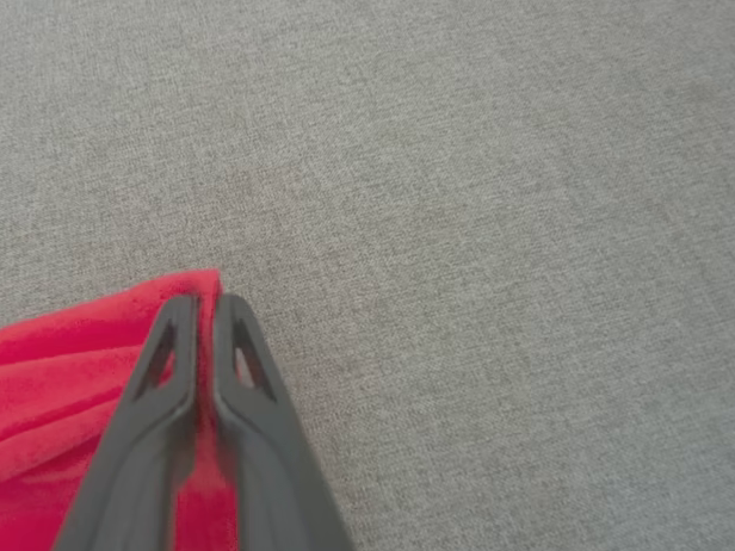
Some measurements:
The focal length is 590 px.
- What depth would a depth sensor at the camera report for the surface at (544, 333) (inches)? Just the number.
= 7.1
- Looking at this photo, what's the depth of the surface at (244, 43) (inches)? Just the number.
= 8.9
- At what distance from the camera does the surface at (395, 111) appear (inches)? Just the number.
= 8.4
